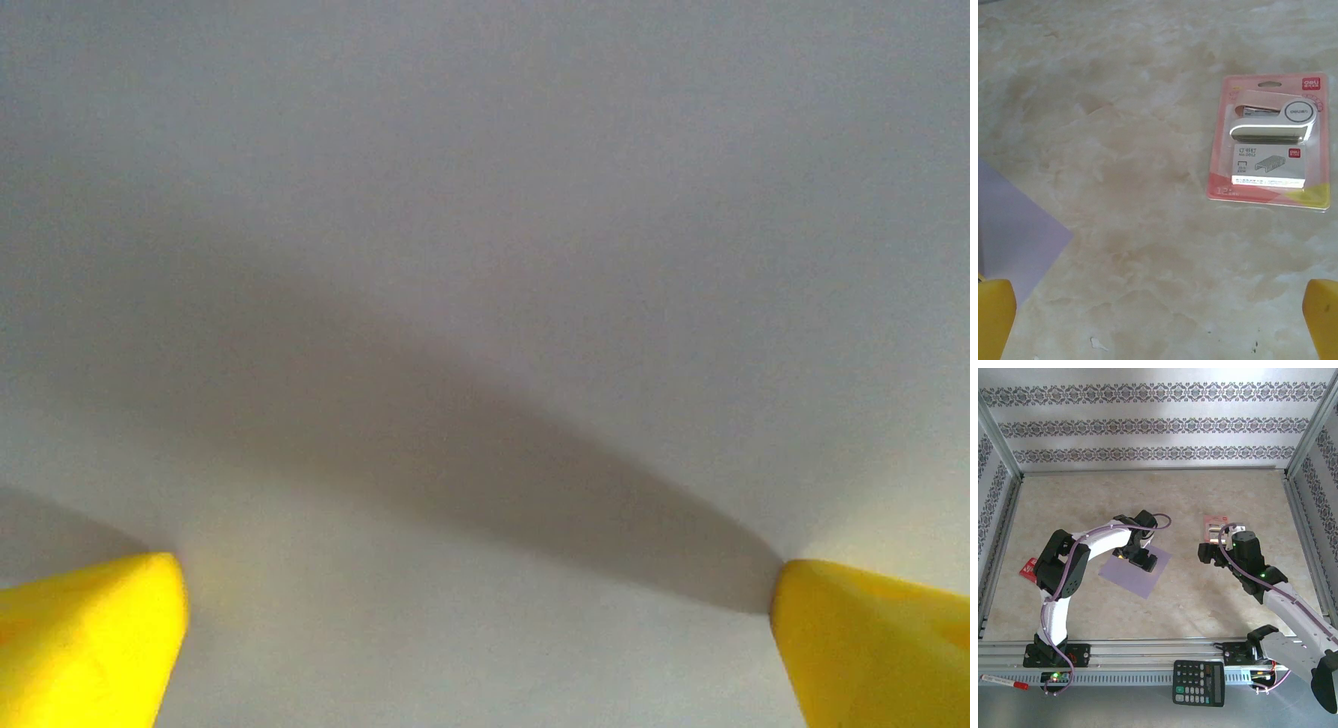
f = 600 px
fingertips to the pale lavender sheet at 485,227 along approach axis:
5 mm
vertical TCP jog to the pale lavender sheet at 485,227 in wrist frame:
Up 55 mm
